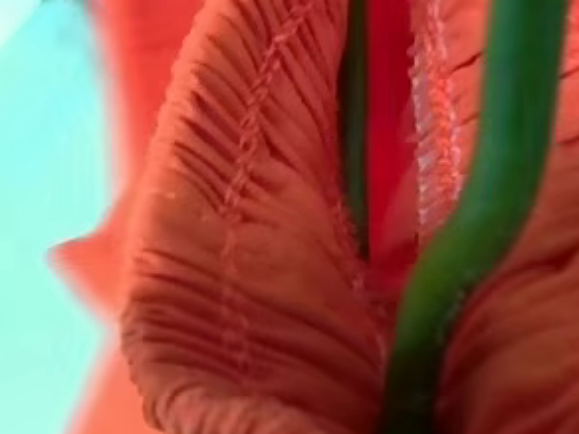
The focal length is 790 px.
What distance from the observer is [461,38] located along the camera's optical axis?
0.113 metres

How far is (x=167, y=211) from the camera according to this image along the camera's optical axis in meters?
0.090

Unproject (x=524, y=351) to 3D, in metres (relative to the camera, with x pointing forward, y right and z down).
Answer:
(0.096, 0.029, 0.017)

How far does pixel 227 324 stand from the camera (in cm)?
8.7

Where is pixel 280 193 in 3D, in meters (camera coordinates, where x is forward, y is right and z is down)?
(0.098, -0.001, -0.003)

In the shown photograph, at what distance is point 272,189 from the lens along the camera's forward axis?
0.320 feet

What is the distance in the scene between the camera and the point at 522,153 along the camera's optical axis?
0.096 metres

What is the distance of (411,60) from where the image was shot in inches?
4.69

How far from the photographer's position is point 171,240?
0.290 feet

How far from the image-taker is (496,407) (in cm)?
9.5

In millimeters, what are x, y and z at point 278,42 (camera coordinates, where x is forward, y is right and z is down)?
(107, -1, -23)

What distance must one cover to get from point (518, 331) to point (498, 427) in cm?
1.2

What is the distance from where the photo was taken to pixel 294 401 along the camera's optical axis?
0.294ft
